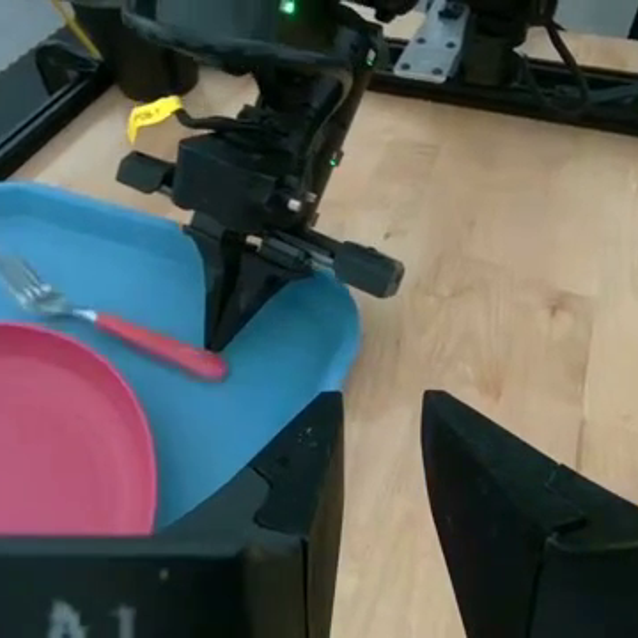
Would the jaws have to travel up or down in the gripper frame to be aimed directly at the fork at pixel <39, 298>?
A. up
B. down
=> B. down
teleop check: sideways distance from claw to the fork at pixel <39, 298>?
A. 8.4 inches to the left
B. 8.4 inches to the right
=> A. 8.4 inches to the left
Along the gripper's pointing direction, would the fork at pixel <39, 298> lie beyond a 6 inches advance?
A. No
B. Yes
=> B. Yes
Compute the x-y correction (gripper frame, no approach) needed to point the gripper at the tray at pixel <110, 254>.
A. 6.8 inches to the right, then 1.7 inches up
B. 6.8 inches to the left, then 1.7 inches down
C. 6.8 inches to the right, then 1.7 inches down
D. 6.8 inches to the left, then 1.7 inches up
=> B. 6.8 inches to the left, then 1.7 inches down
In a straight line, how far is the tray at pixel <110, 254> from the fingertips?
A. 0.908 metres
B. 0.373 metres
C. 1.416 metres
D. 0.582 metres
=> B. 0.373 metres
